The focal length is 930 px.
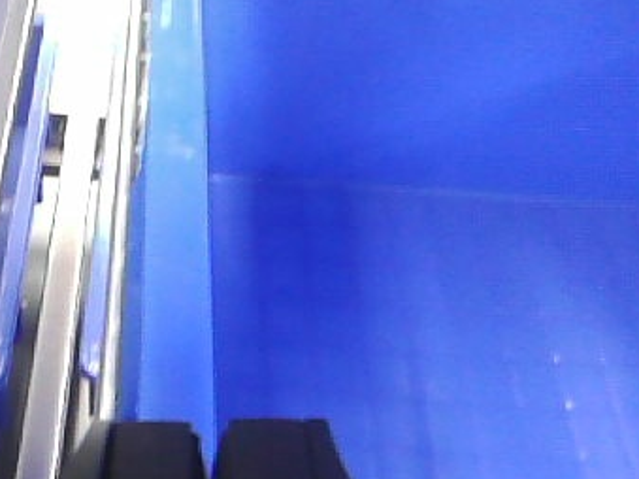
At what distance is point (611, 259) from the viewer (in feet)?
1.547

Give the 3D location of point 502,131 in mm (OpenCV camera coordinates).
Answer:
(83, -50, 445)

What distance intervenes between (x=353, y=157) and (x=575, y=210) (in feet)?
0.388

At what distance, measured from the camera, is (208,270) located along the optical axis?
0.695ft

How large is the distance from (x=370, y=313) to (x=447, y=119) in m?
0.096

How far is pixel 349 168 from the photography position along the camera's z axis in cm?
45.6

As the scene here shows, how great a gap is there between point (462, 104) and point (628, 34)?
0.071 m

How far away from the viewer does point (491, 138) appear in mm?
448

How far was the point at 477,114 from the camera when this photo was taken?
43.4 cm

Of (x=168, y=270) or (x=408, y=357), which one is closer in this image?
(x=168, y=270)

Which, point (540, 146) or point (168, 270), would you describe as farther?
point (540, 146)

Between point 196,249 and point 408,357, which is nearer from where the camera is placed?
point 196,249

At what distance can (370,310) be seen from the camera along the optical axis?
1.377 ft

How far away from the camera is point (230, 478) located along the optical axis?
0.326 ft

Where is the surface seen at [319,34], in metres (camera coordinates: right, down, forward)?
(0.000, -0.085, 0.391)

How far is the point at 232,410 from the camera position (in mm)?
381

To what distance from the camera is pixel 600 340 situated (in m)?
0.439

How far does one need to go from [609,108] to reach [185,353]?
0.303 m

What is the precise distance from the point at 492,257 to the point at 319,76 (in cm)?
12.2

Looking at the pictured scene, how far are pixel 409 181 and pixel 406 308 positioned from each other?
73mm

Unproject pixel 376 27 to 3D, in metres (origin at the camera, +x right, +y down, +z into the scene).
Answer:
(0.023, -0.088, 0.391)
